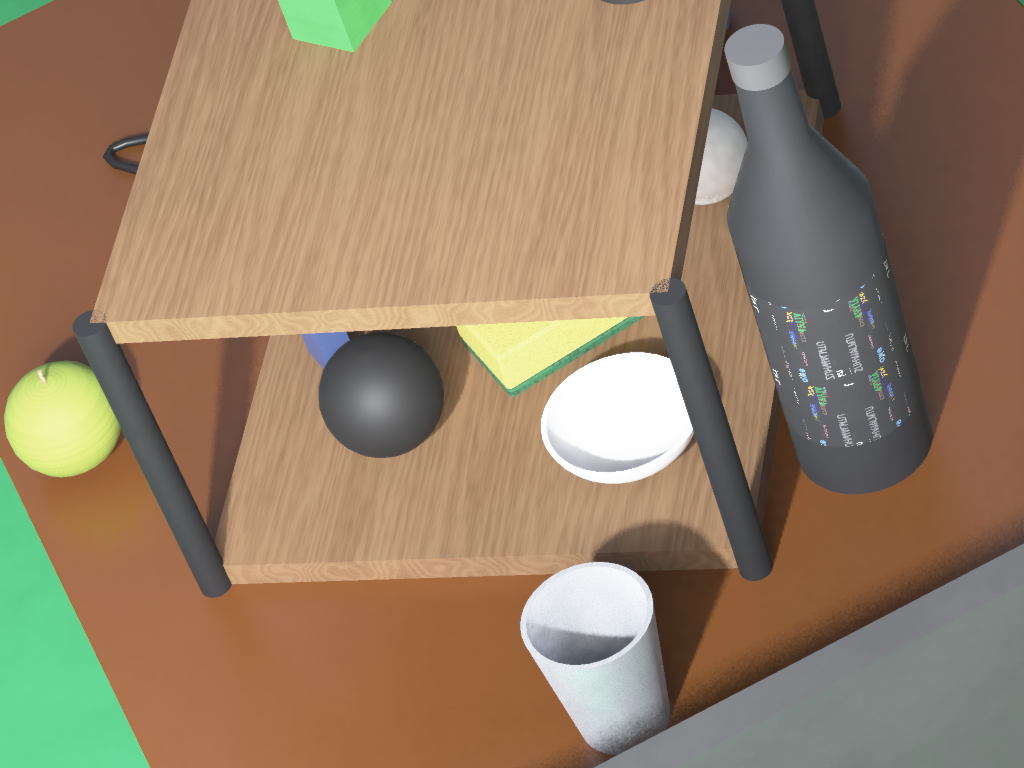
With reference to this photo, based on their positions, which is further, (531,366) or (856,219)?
(531,366)

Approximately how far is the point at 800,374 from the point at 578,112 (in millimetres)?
181

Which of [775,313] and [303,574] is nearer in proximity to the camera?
[775,313]

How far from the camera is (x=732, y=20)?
2332mm

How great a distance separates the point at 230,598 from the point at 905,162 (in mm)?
472

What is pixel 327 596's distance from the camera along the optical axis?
2.096 m

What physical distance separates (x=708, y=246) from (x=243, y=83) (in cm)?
29.8

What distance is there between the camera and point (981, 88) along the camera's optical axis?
223.7 centimetres

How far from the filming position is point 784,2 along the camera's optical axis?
2190 millimetres

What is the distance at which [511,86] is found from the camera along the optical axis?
200.9 cm

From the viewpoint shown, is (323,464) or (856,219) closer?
(856,219)

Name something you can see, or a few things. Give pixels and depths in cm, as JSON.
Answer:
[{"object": "bowl", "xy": [617, 419], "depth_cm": 210.2}, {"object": "ball", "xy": [381, 395], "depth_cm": 208.1}]

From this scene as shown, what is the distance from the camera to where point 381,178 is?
198.6 cm

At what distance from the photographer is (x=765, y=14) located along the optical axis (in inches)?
91.68

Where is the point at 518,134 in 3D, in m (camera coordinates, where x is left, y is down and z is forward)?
(-0.003, -0.131, 1.982)

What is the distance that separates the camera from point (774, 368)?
6.576ft

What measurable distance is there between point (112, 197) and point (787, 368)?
0.558 metres

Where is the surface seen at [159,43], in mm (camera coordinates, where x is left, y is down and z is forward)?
(230, -222, 2457)
